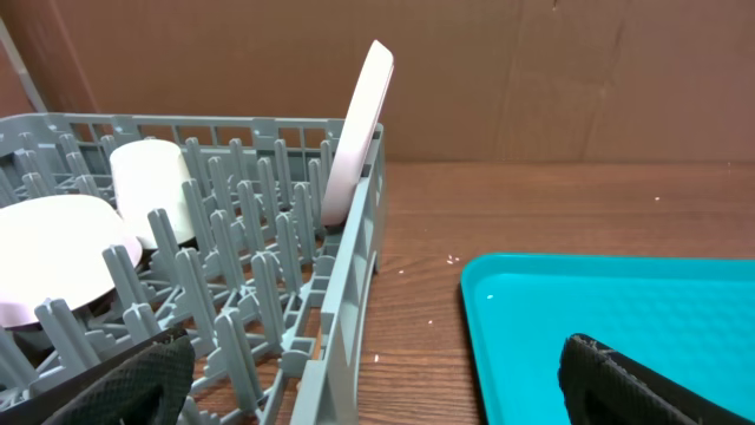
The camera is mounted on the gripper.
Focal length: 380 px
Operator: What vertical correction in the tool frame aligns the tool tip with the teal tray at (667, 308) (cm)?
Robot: 15.1cm down.
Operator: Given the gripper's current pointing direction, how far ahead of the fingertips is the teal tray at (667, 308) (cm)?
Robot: 19.4cm.
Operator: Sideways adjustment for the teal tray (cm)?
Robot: 25.5cm to the right.
